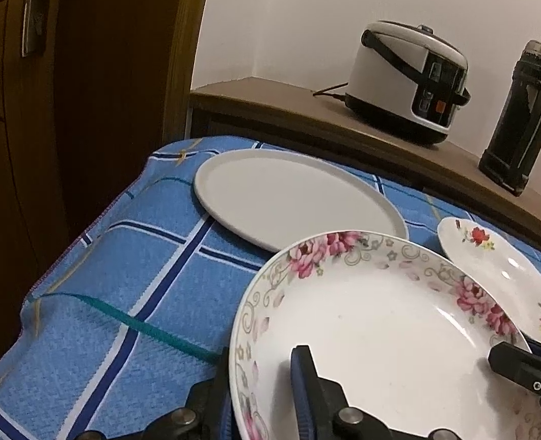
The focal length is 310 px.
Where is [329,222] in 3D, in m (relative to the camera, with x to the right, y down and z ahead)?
(0.051, 0.001, 0.267)

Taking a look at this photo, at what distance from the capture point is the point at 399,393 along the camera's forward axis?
12.1cm

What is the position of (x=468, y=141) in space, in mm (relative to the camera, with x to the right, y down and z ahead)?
(567, -250, 756)

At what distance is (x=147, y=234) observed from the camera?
0.648 ft

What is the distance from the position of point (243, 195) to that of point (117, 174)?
27.3 centimetres

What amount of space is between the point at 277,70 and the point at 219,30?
0.34 metres

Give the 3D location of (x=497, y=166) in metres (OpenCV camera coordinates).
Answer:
(0.447, -0.127, 0.494)

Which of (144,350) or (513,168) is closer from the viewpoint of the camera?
(144,350)

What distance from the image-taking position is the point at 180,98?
0.41 metres

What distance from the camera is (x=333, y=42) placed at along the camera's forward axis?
0.71m

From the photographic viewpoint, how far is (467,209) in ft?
1.44

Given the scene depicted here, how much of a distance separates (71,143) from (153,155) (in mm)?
196

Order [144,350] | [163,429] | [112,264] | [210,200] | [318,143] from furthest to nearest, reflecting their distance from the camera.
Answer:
[318,143] → [210,200] → [112,264] → [144,350] → [163,429]

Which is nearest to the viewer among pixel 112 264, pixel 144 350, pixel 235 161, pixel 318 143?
pixel 144 350

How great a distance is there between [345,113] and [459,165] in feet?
0.76

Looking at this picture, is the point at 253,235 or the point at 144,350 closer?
the point at 144,350

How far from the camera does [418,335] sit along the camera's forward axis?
0.493 feet

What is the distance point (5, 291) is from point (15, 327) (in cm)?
7.9

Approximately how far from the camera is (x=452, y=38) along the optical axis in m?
0.63

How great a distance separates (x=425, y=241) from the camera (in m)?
0.29

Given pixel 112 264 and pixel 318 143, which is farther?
pixel 318 143

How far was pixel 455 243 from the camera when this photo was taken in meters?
0.27

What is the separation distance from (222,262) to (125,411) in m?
0.11
